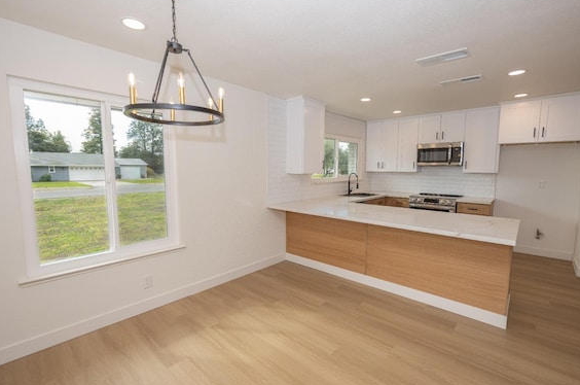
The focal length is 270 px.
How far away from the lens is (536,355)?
81.5 inches

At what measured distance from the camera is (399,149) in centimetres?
535

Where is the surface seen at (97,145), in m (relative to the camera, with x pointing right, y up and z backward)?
(-1.75, 0.42, -2.48)

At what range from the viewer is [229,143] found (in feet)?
11.1

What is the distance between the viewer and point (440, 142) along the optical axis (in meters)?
4.83

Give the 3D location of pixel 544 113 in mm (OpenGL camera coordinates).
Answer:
(3597, 1112, -3765)

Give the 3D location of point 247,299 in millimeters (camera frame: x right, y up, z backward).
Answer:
(-479, -1197, -3032)

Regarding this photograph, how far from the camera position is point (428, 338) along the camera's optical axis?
231 centimetres

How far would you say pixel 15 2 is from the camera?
69.4 inches

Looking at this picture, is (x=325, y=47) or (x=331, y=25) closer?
(x=331, y=25)

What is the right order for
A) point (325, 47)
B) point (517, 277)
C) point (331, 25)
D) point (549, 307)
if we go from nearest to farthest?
point (331, 25)
point (325, 47)
point (549, 307)
point (517, 277)

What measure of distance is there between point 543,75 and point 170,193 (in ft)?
13.9

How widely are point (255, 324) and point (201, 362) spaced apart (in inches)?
23.8

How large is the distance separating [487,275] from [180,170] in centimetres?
324

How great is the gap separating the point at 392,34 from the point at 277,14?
91 cm

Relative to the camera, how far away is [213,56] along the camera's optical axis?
252cm

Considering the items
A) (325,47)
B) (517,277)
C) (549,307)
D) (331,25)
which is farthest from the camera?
(517,277)

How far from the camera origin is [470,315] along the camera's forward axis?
103 inches

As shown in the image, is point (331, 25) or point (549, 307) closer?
point (331, 25)

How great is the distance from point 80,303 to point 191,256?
104 centimetres

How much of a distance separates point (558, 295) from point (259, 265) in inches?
142

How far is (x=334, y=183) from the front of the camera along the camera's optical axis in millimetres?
5231

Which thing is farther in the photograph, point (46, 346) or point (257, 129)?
point (257, 129)
